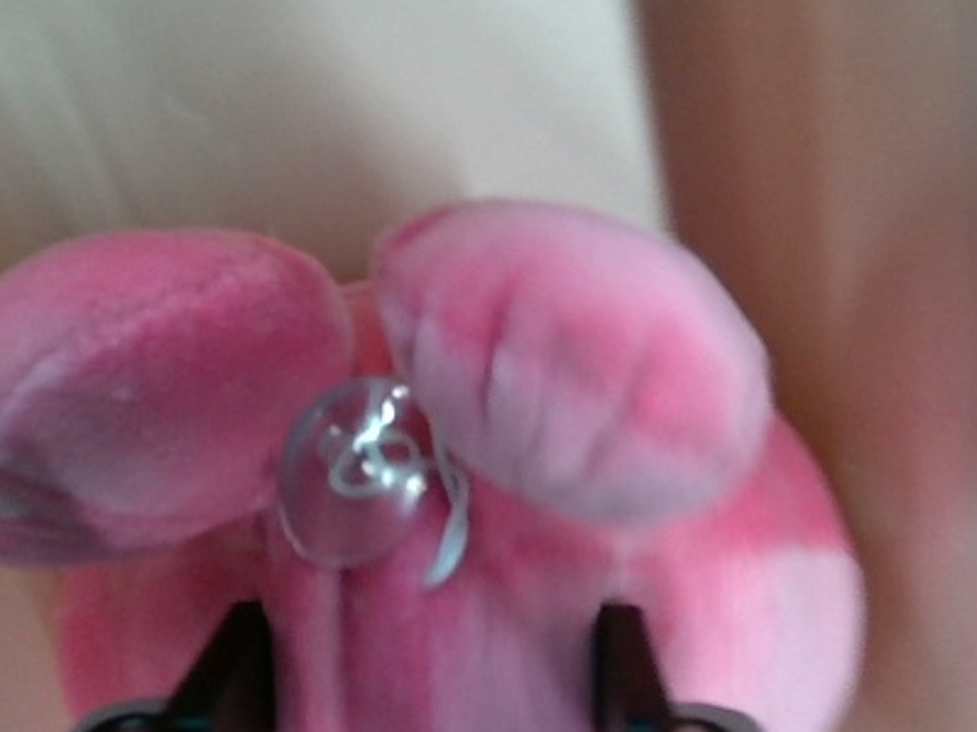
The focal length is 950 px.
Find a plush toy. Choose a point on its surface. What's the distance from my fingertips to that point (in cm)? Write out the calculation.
Where the fingertips would meet: pixel (445, 657), depth ≈ 16.4 cm
Plush toy: pixel (549, 358), depth ≈ 14.0 cm
Forward = object depth − fingertip depth = 14.0 − 16.4 = -2.4 cm
Right of the fingertips ≈ 1.7 cm
Down from the fingertips ≈ -5.3 cm
Total distance = √(forward² + right² + down²) = √((-2.4)² + 1.7² + (-5.3)²) = 6.1 cm
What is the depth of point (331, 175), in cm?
24.9
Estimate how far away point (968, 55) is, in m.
0.250
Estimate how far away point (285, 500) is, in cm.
15.0
